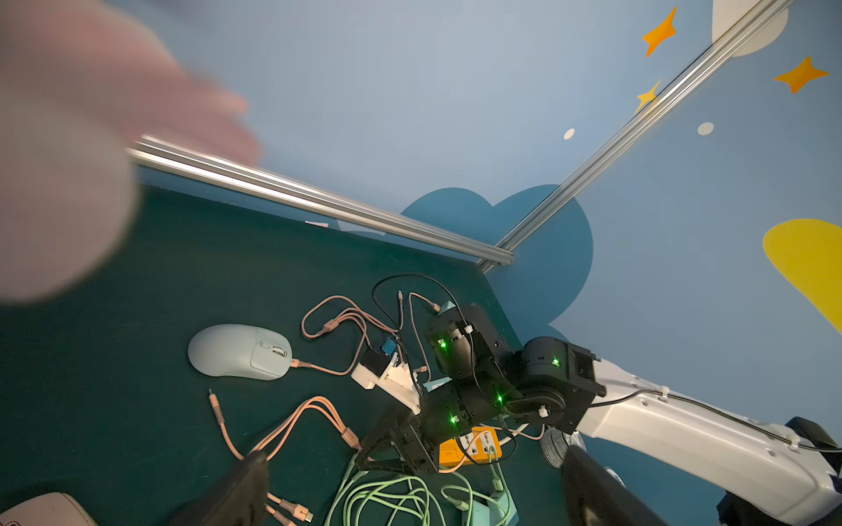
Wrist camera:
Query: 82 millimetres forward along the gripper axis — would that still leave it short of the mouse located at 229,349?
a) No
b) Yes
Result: b
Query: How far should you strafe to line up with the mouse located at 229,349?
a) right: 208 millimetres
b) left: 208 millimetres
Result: b
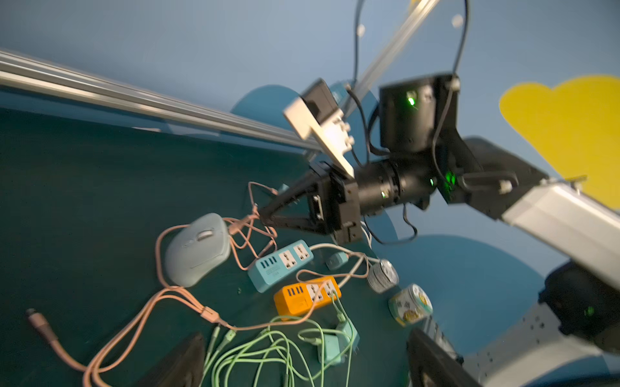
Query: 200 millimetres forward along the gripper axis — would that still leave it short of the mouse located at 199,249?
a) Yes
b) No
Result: b
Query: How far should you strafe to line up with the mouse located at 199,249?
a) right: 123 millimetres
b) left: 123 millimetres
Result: b
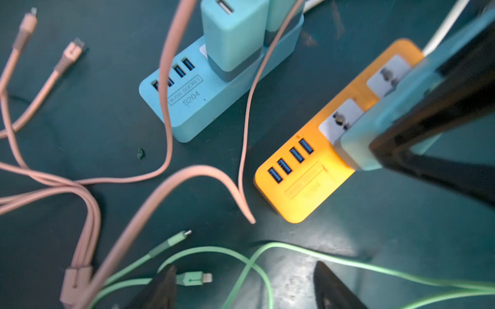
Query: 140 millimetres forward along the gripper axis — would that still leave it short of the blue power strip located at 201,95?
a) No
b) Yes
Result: a
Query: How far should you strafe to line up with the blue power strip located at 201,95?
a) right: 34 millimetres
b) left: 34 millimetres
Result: b
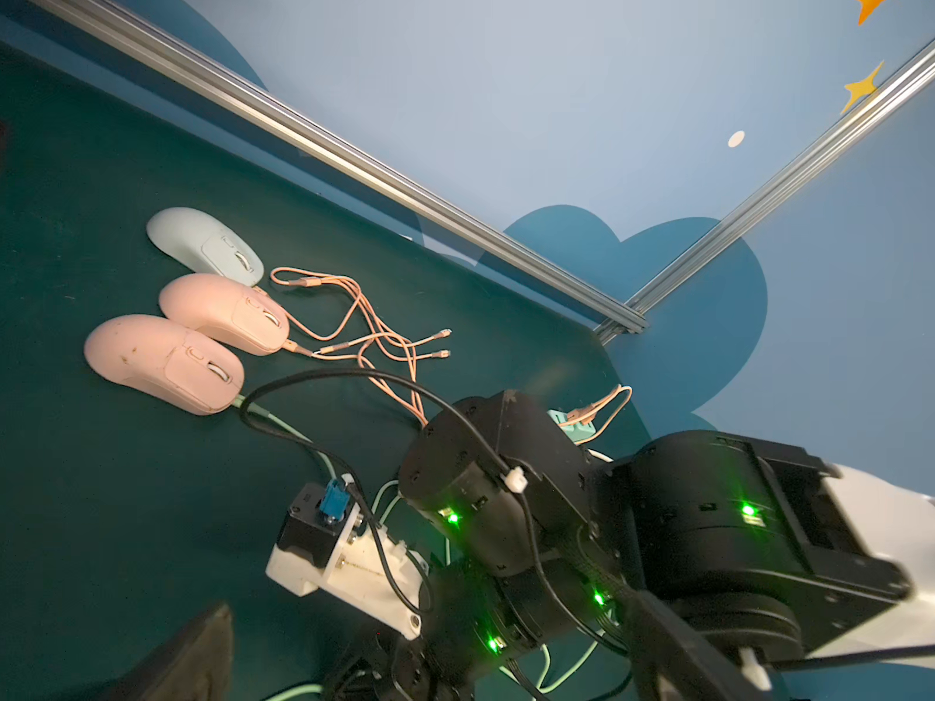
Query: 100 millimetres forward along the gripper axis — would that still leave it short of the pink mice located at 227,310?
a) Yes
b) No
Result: a
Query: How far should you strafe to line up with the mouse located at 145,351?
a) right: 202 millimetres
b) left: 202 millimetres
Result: b
